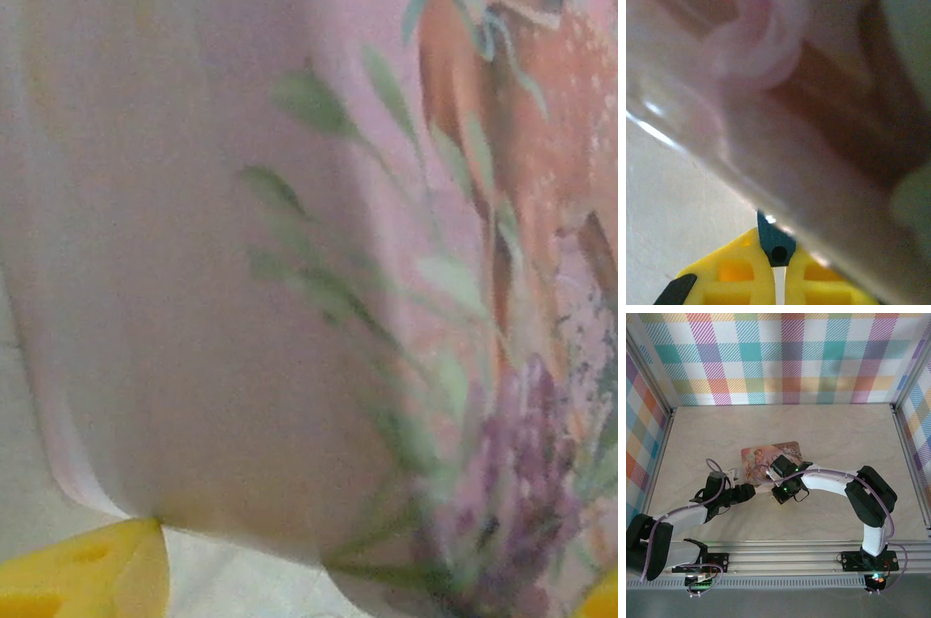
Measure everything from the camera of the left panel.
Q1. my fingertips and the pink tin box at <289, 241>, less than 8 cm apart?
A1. Yes

